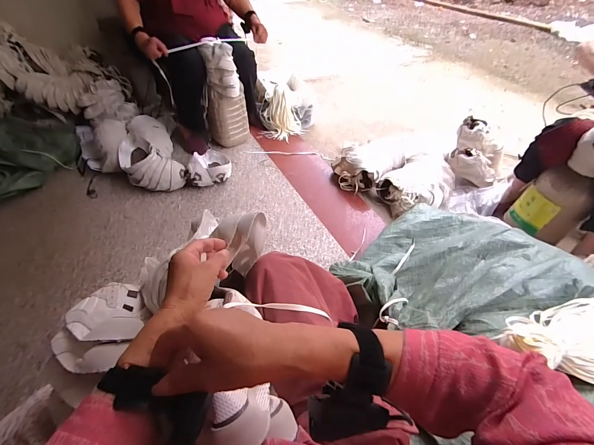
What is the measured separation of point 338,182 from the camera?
1.258m

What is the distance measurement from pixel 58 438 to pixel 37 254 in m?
1.074

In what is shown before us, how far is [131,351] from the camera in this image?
28.7cm

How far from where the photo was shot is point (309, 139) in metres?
1.527

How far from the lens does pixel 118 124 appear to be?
1.328 metres

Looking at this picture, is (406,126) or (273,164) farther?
(406,126)

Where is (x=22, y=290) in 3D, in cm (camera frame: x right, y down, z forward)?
(-87.2, 21.6, 92.5)

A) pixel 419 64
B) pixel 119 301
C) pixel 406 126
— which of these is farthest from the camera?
pixel 419 64

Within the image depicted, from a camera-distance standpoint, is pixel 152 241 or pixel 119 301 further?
pixel 152 241

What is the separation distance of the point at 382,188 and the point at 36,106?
1635 millimetres

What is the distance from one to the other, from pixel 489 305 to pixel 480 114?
5.782 feet

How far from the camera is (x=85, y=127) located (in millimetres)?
1480

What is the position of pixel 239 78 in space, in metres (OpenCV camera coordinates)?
(-0.256, -0.641, 1.290)

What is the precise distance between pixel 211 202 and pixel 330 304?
73.4cm

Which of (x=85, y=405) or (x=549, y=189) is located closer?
(x=85, y=405)

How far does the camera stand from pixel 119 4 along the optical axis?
1.161 m

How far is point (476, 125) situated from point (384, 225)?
0.742 m

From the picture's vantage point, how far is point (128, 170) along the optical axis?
1.165m

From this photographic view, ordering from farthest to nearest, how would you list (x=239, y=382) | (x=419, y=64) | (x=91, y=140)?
(x=419, y=64)
(x=91, y=140)
(x=239, y=382)

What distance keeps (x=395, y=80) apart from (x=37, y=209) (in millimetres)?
2367

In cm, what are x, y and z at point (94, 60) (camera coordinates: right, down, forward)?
(-105.3, -84.3, 150.9)

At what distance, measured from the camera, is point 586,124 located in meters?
0.902

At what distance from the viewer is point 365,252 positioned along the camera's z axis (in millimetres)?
1009
